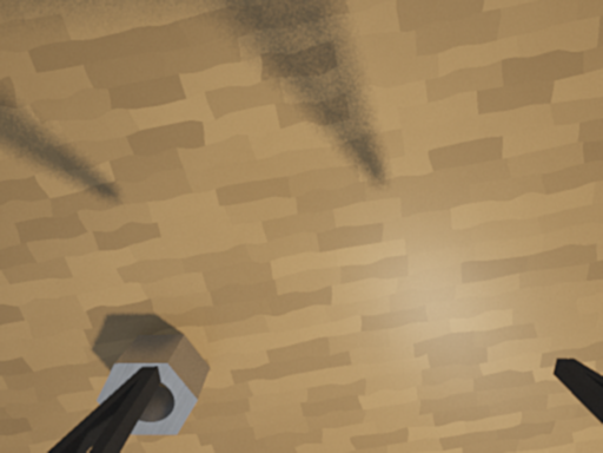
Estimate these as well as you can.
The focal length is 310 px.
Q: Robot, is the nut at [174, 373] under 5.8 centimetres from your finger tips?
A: No.
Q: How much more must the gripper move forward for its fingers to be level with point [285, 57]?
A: About 7 centimetres.
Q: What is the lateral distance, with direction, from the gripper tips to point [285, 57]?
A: Left by 2 centimetres.
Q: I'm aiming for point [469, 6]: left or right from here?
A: Right.
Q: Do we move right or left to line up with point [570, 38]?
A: Right.
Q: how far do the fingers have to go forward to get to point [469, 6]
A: About 7 centimetres.
